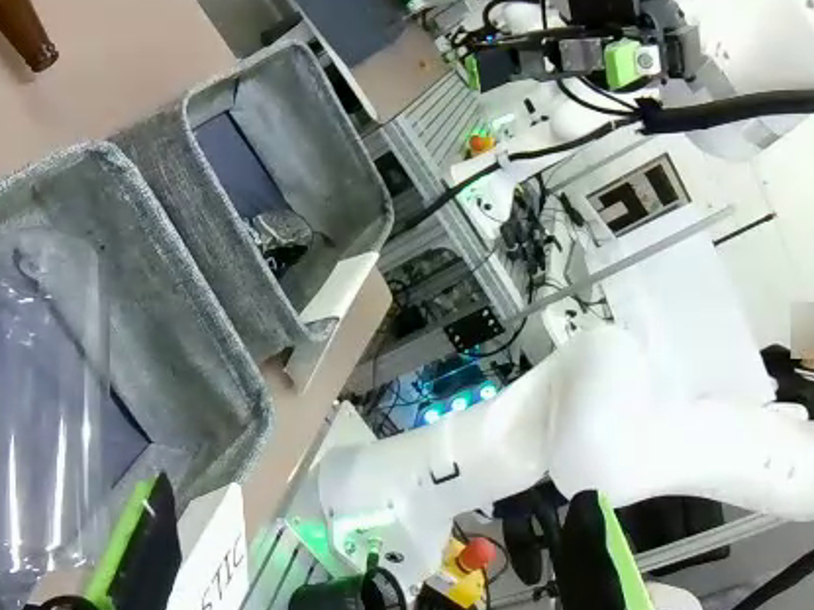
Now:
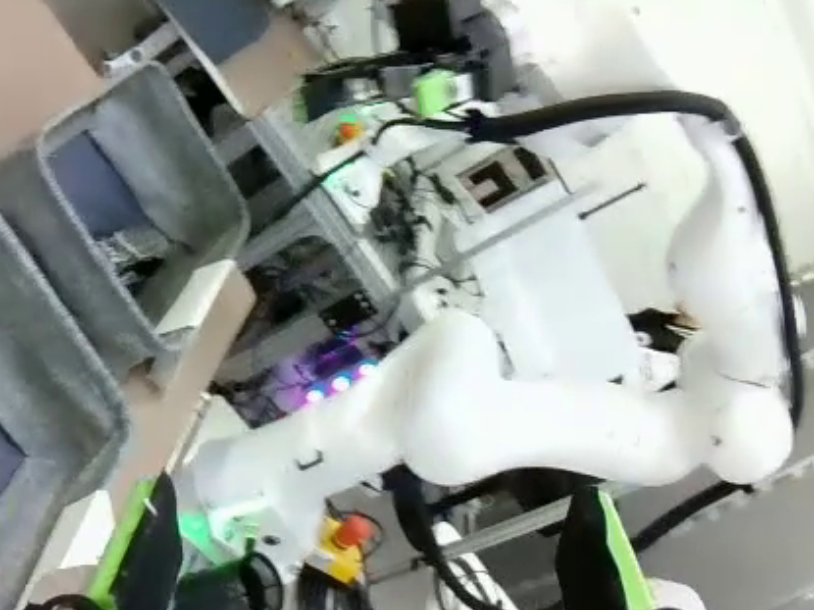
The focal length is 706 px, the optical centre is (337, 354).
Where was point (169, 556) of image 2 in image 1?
on the gripper
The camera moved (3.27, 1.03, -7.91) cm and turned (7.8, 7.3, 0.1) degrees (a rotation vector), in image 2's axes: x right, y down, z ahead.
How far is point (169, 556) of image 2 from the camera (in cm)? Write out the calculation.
In image 1: it moves with the camera, so can't triangulate
Depth by eye: about 13.3 cm
